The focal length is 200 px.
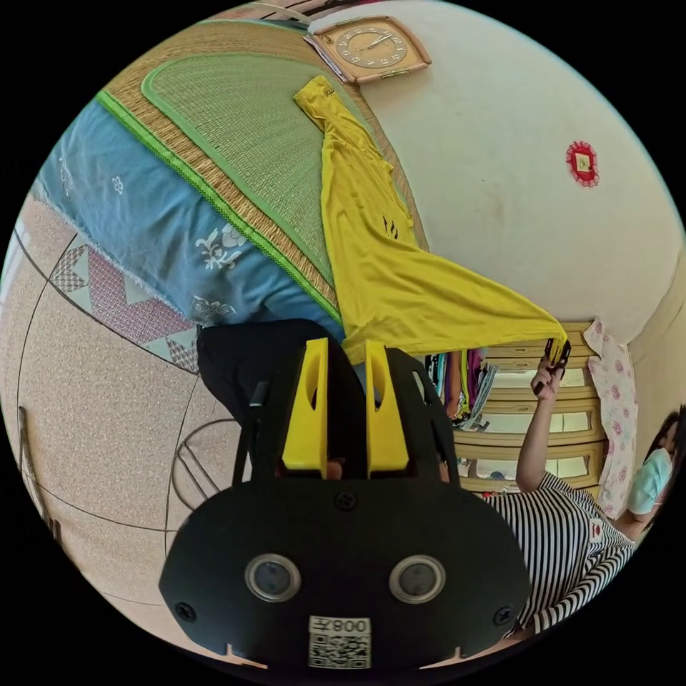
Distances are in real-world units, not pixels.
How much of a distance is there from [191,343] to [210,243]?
2.167ft

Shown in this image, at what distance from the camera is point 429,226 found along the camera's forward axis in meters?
1.181

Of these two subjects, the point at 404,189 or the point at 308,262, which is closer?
the point at 308,262

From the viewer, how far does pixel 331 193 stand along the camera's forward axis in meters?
0.328

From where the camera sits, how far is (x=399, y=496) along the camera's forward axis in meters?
0.047

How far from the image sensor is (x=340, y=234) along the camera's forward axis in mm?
348

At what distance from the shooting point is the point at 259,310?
334mm

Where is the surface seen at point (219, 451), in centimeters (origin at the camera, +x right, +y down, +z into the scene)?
(-57.2, 46.2, 73.6)

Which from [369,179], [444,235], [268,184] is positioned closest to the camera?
[268,184]

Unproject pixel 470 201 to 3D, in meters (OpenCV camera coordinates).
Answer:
(0.779, -0.919, 0.906)

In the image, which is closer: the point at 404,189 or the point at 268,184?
the point at 268,184

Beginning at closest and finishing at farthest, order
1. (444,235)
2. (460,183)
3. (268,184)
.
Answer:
(268,184), (460,183), (444,235)

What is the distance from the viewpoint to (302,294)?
0.285 metres

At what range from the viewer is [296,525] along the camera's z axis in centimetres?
4.0

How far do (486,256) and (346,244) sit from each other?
145.3cm

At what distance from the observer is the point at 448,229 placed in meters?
1.145

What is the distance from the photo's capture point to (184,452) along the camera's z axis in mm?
587

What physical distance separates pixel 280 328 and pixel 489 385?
1493 mm

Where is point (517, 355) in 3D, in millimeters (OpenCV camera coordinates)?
(1683, 59, 1544)

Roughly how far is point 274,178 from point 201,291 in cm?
21.2

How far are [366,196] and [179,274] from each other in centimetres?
49.9

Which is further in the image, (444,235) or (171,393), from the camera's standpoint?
(444,235)

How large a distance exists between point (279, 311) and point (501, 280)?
1810 millimetres
